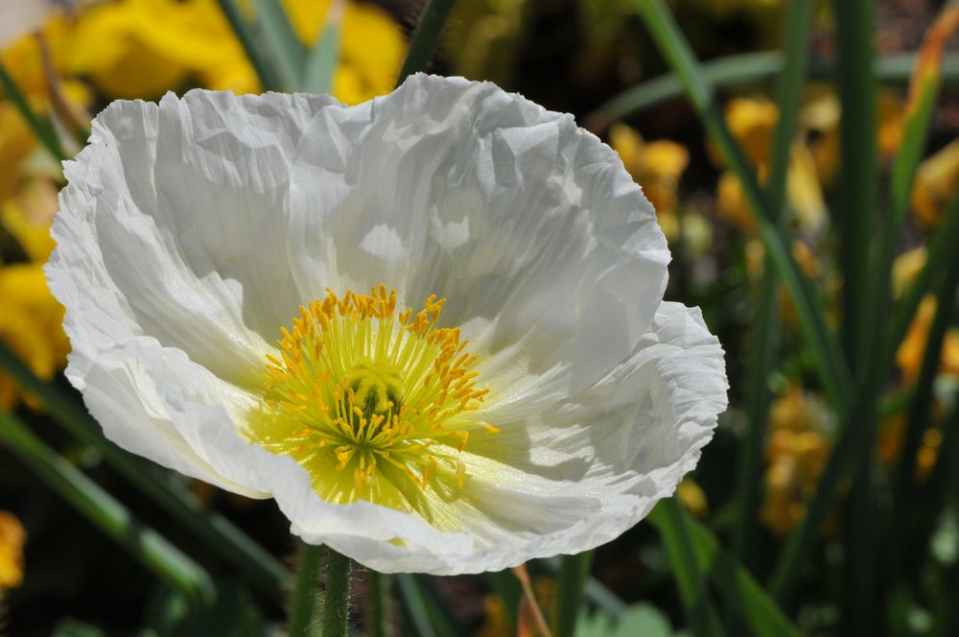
To fit around the yellow stamen, the fingers should spread thirty-one millimetres.
The real-world length of the flower bowl shape comes to approximately eighty-five millimetres.
The flower bowl shape sits two hundred thirty-three millimetres from the camera.
